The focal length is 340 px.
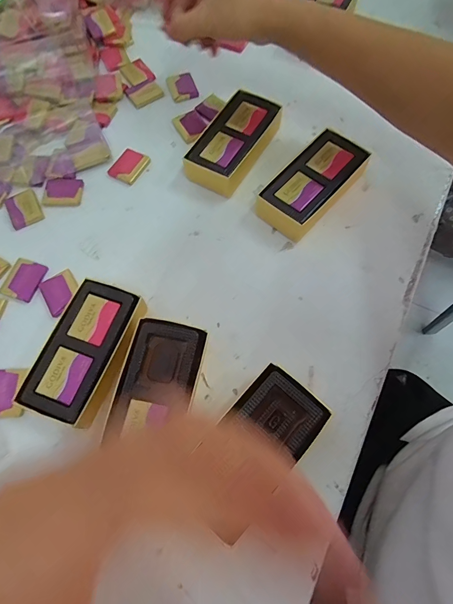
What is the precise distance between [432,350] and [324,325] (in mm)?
888

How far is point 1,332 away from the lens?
31.5 cm

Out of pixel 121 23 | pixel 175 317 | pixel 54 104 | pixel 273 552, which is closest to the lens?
pixel 273 552

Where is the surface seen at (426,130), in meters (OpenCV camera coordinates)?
(0.168, -0.144, 0.285)

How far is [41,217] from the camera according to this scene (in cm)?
35.9

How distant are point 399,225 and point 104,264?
30.0cm

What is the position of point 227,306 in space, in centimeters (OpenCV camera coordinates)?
(0.1, 0.5, 31.8)

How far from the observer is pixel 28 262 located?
335 millimetres

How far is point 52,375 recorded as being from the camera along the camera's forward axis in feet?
0.883

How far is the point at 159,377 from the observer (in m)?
0.270

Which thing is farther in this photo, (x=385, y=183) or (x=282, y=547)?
(x=385, y=183)

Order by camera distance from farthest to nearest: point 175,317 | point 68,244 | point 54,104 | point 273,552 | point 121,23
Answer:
1. point 121,23
2. point 54,104
3. point 68,244
4. point 175,317
5. point 273,552

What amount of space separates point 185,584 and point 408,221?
0.371 metres

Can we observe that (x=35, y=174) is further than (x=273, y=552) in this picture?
Yes

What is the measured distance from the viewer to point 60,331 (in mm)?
282

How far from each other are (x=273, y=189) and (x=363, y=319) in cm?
14.9

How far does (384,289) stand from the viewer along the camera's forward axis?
12.56 inches

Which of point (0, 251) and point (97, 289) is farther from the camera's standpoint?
point (0, 251)

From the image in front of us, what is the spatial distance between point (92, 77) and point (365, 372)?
0.459 metres

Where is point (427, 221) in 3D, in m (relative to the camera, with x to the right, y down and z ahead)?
(0.204, -0.082, 0.344)

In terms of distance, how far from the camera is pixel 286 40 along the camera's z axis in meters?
0.303

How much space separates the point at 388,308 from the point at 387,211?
10.5 cm

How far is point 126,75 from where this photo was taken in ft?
1.400
